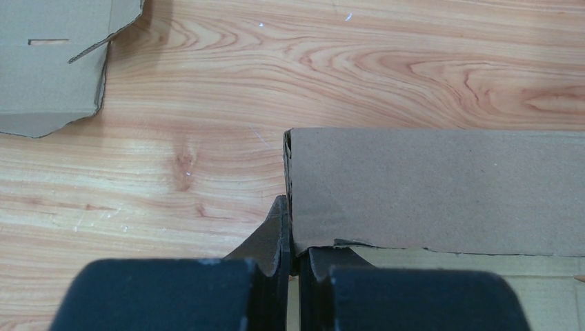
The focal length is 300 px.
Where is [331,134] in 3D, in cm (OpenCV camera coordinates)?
(1.2, -1.2, 10.7)

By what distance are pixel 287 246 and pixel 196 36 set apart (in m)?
0.190

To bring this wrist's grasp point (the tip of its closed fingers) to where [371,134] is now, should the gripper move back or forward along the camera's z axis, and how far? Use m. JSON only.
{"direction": "back", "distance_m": 0.044}

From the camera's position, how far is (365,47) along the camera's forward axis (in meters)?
0.213

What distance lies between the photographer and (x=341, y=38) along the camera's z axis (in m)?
0.214

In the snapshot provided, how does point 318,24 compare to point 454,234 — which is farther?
point 318,24

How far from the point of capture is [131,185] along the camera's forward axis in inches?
7.86

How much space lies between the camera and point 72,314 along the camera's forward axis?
0.029 meters

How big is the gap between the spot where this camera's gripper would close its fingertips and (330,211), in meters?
0.057

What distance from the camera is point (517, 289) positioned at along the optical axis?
184 mm

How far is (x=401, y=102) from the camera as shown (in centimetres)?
20.6

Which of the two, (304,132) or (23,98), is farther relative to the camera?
(23,98)

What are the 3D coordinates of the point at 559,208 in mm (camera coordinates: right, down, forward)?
(82, 13, 93)

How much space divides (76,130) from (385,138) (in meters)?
0.213

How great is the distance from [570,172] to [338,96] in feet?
0.445

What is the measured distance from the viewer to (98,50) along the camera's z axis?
213 mm

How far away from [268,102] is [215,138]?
0.144ft

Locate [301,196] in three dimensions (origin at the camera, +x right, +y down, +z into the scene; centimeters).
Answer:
(0.1, 0.9, 9.7)

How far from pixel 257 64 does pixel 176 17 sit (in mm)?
72

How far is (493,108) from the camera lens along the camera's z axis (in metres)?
0.204

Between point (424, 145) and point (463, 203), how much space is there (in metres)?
0.023

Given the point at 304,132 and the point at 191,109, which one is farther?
the point at 191,109

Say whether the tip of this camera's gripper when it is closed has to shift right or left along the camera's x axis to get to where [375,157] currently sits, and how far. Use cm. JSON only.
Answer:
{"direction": "right", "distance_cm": 2.8}

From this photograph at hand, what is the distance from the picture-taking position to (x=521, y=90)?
206 millimetres

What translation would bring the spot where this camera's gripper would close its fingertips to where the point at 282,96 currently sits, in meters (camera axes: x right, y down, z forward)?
(-0.009, -0.068, 0.059)
